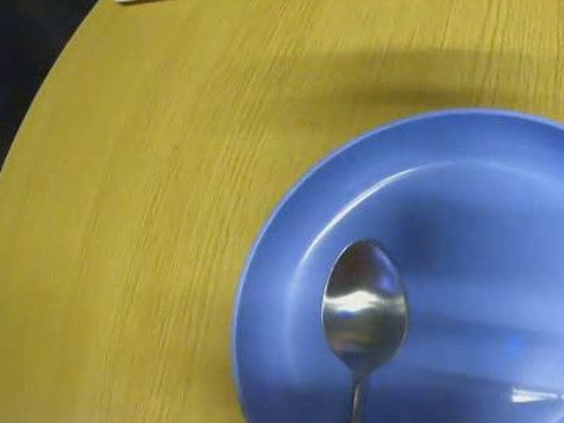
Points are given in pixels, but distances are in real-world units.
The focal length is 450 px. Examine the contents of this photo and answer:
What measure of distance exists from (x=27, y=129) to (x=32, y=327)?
267 mm

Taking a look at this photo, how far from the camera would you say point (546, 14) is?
0.23 meters

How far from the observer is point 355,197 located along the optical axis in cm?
22.1

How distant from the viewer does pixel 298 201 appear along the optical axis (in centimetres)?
21.9

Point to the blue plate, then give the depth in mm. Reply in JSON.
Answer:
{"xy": [556, 243], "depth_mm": 174}

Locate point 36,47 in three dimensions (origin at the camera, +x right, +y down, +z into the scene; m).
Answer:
(-0.493, -0.394, 0.758)

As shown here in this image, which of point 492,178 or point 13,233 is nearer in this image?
point 492,178

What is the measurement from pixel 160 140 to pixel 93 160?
79 millimetres

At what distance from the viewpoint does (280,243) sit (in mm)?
220

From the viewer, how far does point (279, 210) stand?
21.7 cm

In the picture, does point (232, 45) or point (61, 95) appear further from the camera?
point (61, 95)

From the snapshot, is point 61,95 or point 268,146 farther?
point 61,95

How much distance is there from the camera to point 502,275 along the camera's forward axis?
0.595ft

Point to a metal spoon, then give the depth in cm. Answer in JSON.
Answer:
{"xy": [360, 305], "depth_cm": 20.1}

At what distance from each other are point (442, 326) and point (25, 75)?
896mm

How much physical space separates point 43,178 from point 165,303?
0.761ft

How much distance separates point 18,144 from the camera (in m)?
0.46

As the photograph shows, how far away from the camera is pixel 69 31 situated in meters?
0.79

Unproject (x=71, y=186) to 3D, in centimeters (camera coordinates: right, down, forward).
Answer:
(-18.5, -3.2, 37.2)
